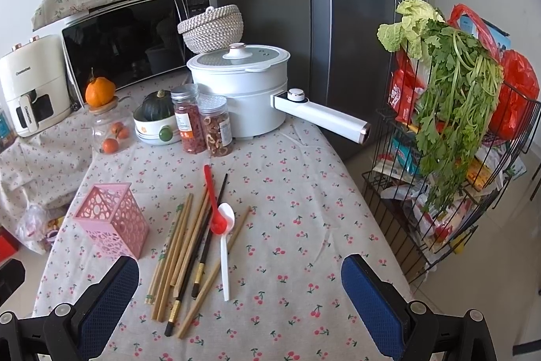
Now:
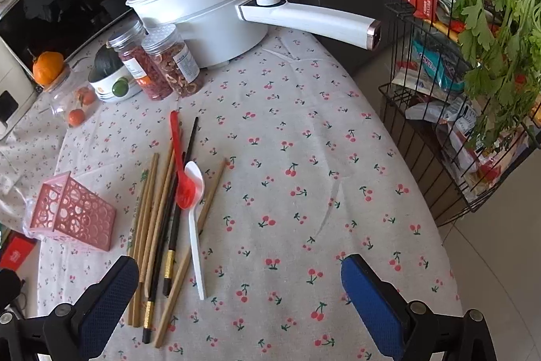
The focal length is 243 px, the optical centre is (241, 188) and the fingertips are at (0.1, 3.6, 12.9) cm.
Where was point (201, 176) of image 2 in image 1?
[233, 214]
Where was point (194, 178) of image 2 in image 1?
[227, 215]
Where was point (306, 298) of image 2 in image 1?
[307, 303]
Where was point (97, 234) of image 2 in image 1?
[134, 242]
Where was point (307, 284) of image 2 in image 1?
[307, 293]
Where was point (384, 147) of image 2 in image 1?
[362, 211]
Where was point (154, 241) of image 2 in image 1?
[188, 255]
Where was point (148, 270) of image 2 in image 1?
[179, 276]
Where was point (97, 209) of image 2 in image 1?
[138, 222]
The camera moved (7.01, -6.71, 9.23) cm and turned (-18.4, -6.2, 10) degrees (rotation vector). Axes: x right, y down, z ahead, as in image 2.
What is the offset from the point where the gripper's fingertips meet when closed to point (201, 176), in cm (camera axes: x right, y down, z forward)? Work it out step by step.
In image 1: (233, 214)
Lens distortion: small
Without the rotation = (233, 214) rotated by (18.4, 6.2, -10) degrees = (257, 134)
Parallax in x = 257 − 201 = 56 px
Pixels from centre = 257 − 241 = 16 px
Depth = (focal length × move right − pixels from centre × move ahead) ÷ parallax = (243 × 7.01 − 16 × 9.23) ÷ 56 = (1703.43 − 147.68) ÷ 56 = 1555.75 ÷ 56 = 27.8 cm
Right of the camera ≈ -4.7 cm
Down from the camera ≈ -1.3 cm
Offset = (right, down, depth) − fingertips = (-4.7, -1.3, 27.8) − (0.1, 3.6, 12.9) = (-4.8, -4.9, 14.9) cm
Would the fingertips close on that exact spot? no
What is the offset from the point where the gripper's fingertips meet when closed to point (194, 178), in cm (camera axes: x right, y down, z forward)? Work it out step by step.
In image 1: (227, 215)
Lens distortion: small
Without the rotation = (227, 215) rotated by (18.4, 6.2, -10) degrees = (251, 136)
Parallax in x = 251 − 194 = 57 px
Pixels from centre = 251 − 241 = 10 px
Depth = (focal length × move right − pixels from centre × move ahead) ÷ parallax = (243 × 7.01 − 10 × 9.23) ÷ 57 = (1703.43 − 92.3) ÷ 57 = 1611.13 ÷ 57 = 28.3 cm
Right of the camera = (x − centre x) × depth ÷ focal length = (194 − 241) × 28.3 ÷ 243 = -5.5 cm
Down from the camera = (y − centre y) × depth ÷ focal length = (178 − 188) × 28.3 ÷ 243 = -1.2 cm
Offset = (right, down, depth) − fingertips = (-5.5, -1.2, 28.3) − (0.1, 3.6, 12.9) = (-5.6, -4.8, 15.4) cm
Would the fingertips close on that exact spot? no
